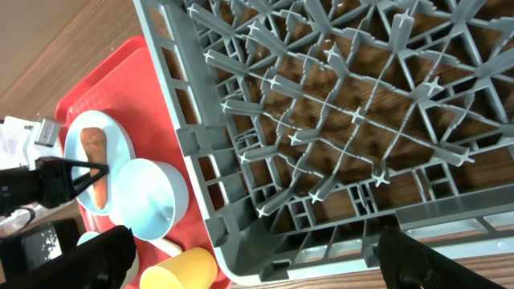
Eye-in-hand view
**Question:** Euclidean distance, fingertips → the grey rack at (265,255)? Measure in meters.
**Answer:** 0.197 m

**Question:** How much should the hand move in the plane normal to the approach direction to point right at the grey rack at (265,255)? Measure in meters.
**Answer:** right: 0.011 m, down: 0.149 m

